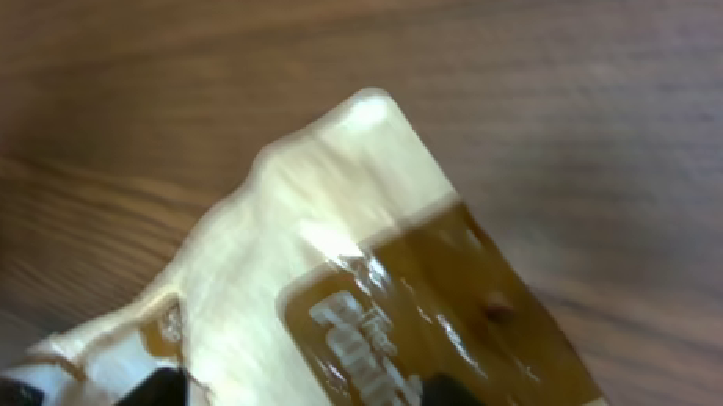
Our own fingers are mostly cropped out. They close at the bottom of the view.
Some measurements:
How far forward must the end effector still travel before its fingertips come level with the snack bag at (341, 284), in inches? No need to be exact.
3 inches
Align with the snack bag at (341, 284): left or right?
right
